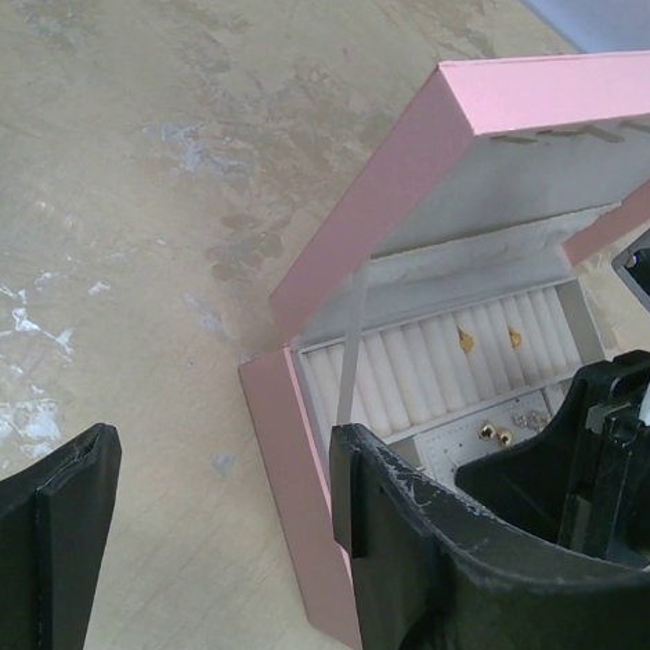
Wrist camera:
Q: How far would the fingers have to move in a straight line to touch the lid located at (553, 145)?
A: The fingertips are 20cm from the lid located at (553, 145).
